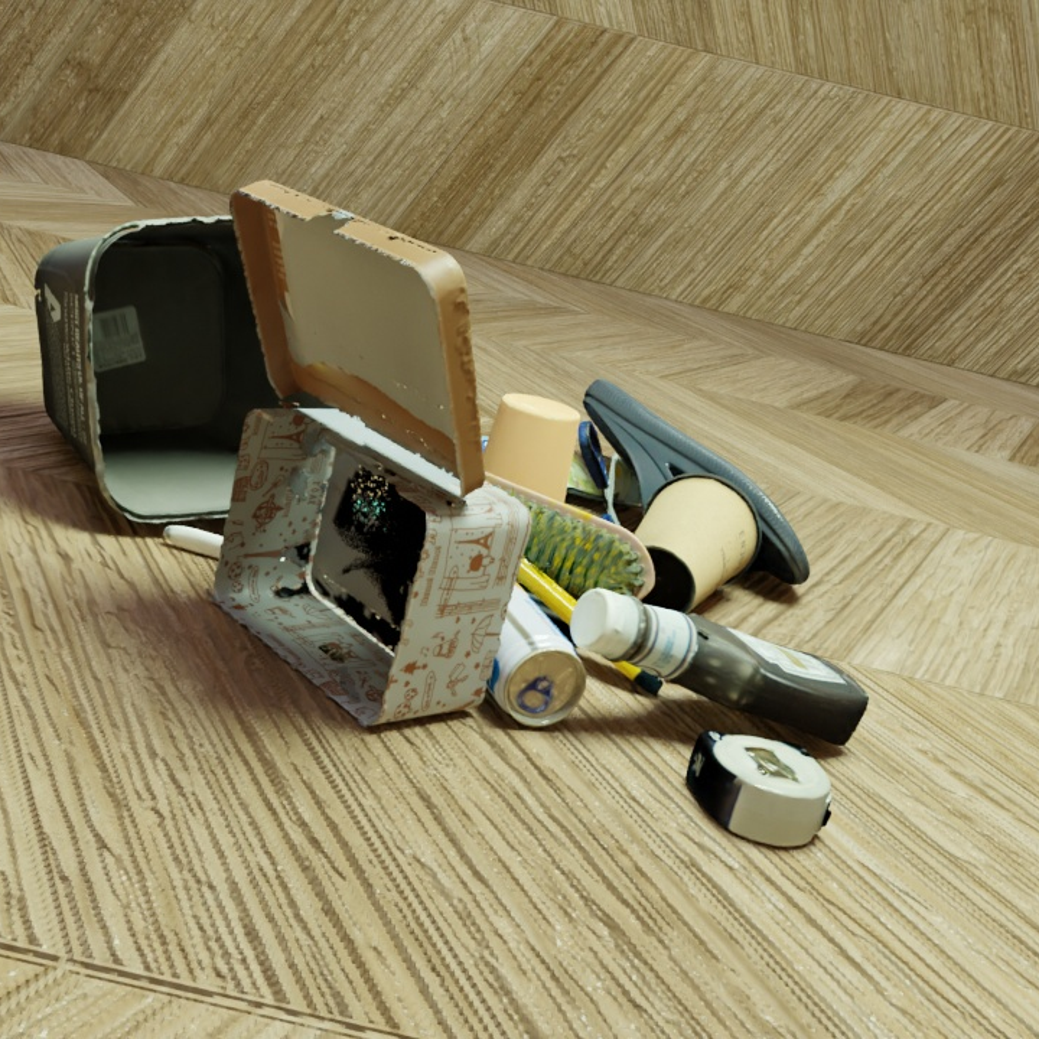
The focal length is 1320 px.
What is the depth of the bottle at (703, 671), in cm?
77.6
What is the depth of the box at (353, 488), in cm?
71.8
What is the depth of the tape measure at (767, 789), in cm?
69.6
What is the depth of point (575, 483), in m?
1.19
